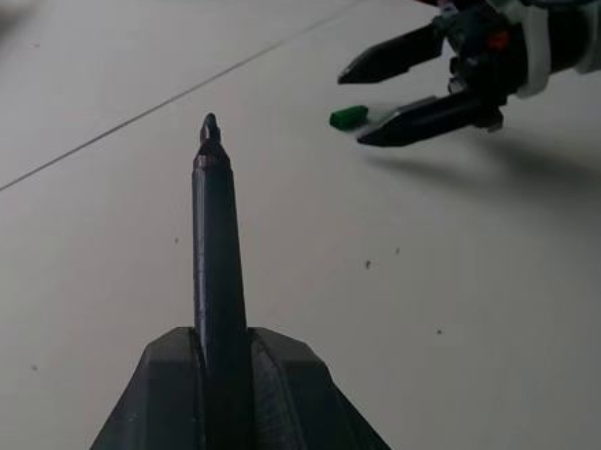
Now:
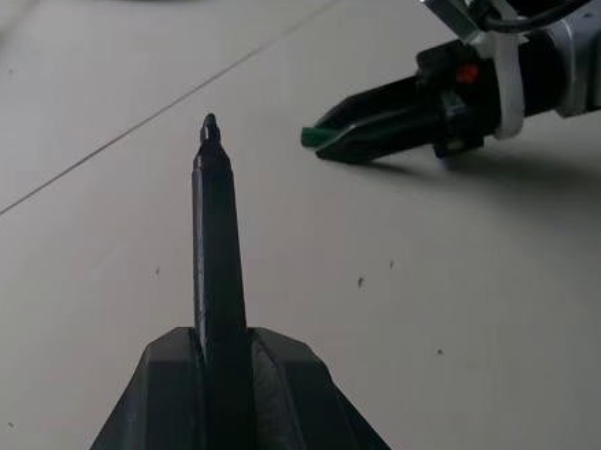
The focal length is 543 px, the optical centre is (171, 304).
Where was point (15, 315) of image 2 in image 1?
[40, 270]
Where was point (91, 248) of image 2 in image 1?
[113, 215]
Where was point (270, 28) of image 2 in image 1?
[289, 25]
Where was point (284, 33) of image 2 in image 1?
[302, 31]
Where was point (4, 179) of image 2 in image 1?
[30, 145]
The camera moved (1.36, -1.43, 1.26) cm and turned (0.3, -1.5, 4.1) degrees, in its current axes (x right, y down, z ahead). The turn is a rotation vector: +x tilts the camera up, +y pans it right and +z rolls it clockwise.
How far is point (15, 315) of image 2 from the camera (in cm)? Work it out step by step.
Same point in image 1: (40, 270)
Lens distortion: small
Without the rotation = (40, 270) rotated by (-0.3, 1.5, -4.1) degrees = (53, 282)
Parallax in x = 53 − 15 = 38 px
Pixels from centre = 53 − 171 = -118 px
Depth = (focal length × move right − pixels from centre × move ahead) / parallax = (543 × 1.36 − (-118) × 1.26) / 38 = (738.48 − (-148.68)) / 38 = 887.16 / 38 = 23.3 cm
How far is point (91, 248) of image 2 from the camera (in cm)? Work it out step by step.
Same point in image 1: (113, 215)
Lens distortion: small
Without the rotation = (113, 215) rotated by (-0.3, 1.5, -4.1) degrees = (121, 222)
Parallax in x = 121 − 91 = 30 px
Pixels from centre = 121 − 171 = -50 px
Depth = (focal length × move right − pixels from centre × move ahead) / parallax = (543 × 1.36 − (-50) × 1.26) / 30 = (738.48 − (-63)) / 30 = 801.48 / 30 = 26.7 cm
